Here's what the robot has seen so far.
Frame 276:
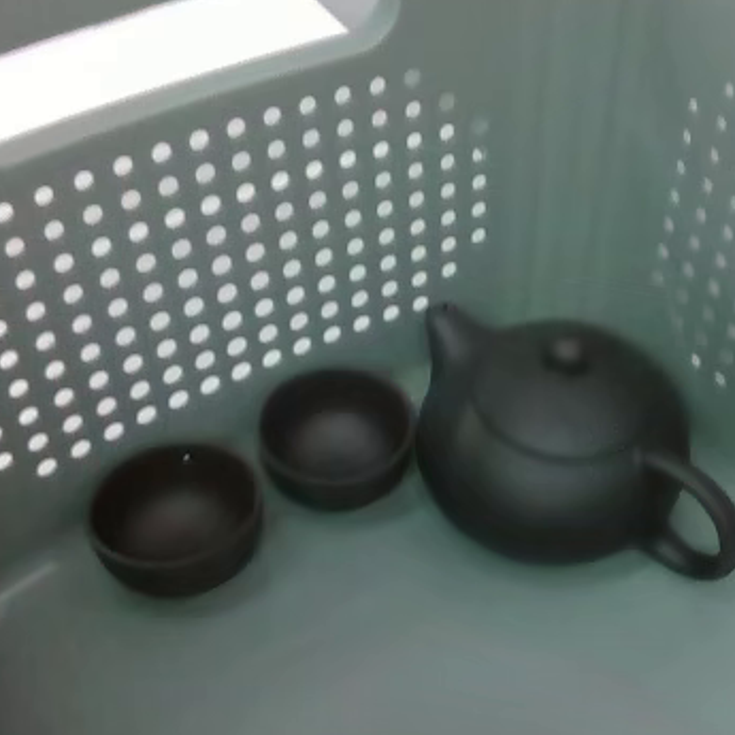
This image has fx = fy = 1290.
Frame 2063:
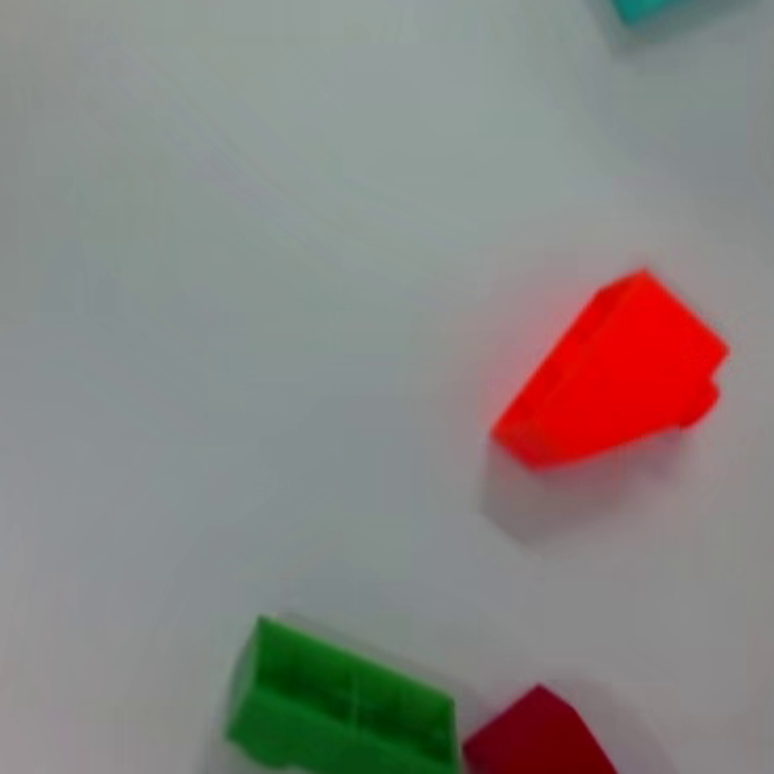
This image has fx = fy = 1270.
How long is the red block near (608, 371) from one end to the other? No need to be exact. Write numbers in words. three centimetres
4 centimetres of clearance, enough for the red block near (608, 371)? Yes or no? yes
